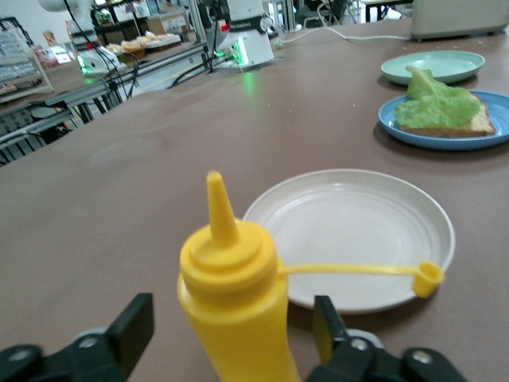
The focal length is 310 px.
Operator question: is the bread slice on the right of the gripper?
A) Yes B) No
A
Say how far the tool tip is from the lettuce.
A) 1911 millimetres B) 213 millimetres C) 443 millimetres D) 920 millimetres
C
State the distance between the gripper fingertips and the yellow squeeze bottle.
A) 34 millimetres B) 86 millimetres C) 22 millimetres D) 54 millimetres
D
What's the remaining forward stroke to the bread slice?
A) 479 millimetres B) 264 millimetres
B
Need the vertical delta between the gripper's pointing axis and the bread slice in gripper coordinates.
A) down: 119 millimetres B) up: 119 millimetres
B
